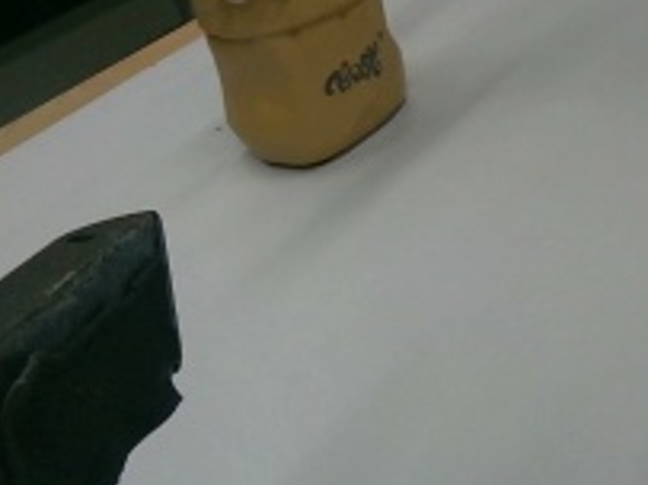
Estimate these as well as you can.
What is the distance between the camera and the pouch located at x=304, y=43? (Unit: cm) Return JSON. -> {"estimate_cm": 28.2}
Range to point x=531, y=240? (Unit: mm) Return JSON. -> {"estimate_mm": 230}
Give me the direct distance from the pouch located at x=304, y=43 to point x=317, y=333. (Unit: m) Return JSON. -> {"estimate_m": 0.121}
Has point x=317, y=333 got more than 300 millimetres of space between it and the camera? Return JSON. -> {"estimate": false}
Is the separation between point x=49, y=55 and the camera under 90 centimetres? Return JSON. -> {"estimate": false}
